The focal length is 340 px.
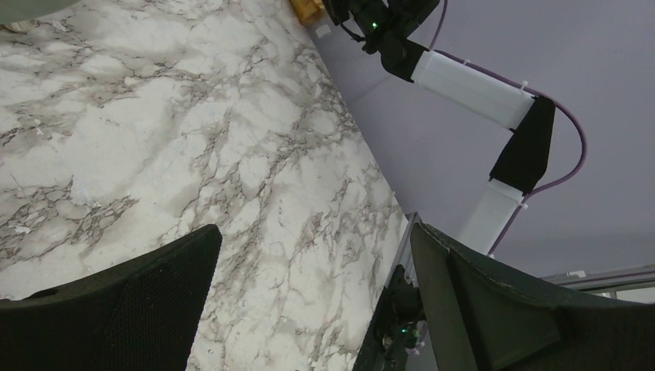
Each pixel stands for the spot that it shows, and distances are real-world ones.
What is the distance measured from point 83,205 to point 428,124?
26.87 inches

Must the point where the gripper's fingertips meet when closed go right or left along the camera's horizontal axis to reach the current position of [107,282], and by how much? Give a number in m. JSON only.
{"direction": "left", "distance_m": 0.048}

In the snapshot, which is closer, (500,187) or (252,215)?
(252,215)

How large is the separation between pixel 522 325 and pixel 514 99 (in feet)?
1.636

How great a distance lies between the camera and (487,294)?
82mm

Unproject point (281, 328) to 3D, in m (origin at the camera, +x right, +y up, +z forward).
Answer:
(-0.063, -0.179, 0.429)

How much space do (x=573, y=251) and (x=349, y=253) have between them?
57.4 cm

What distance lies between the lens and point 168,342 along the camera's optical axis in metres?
0.103

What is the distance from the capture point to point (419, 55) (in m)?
0.538

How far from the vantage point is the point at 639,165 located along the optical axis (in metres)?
0.656

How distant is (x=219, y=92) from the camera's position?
1.549 feet

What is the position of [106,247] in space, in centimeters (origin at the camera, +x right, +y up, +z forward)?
(-20.1, -5.2, 29.9)

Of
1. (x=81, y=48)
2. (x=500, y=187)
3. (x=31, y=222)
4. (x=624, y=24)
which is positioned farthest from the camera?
(x=624, y=24)

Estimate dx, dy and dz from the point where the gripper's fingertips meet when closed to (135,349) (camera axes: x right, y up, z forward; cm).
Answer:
(-4.3, -2.2, -6.5)

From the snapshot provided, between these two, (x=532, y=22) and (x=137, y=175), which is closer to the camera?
(x=137, y=175)

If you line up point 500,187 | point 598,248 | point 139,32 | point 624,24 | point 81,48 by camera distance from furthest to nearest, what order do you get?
point 598,248
point 624,24
point 500,187
point 139,32
point 81,48

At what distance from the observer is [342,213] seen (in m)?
0.630

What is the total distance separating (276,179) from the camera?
0.514 m

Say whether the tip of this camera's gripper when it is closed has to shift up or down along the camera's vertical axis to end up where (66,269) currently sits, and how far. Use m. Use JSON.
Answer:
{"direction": "down", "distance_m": 0.046}

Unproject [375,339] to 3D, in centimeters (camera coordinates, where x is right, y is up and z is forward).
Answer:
(7.8, -26.2, 58.5)

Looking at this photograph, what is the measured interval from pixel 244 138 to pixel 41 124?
23.4 centimetres

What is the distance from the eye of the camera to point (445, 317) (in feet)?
0.359

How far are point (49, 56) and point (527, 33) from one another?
2.414 feet

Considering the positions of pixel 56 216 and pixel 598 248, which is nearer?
pixel 56 216

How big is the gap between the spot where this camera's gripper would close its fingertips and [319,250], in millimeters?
400

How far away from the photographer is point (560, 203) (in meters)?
0.749

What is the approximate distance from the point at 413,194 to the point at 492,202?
37.0 cm
